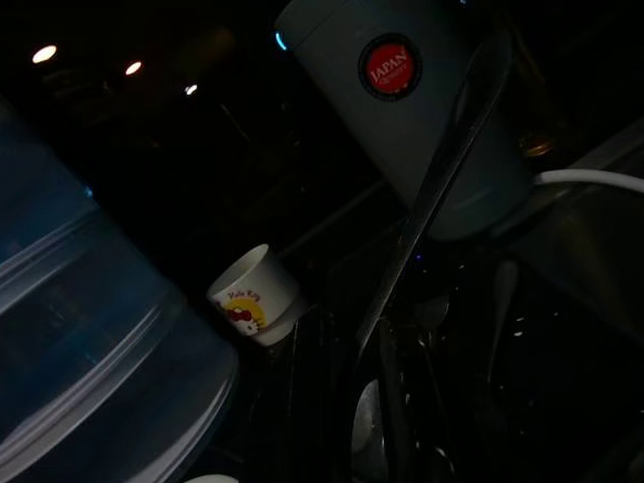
[request] Depth of pixel [90, 231] from the viewer?
[reply] 396 millimeters.
[request] How far does pixel [512, 31] lie from the point of view of this shot?
[reply] 381 millimeters.
[request] What is the depth value of pixel [5, 161]?
[reply] 358 millimeters.
[request] How much extra depth does pixel [114, 232] have over pixel [215, 468]?
[reply] 92 millimeters.
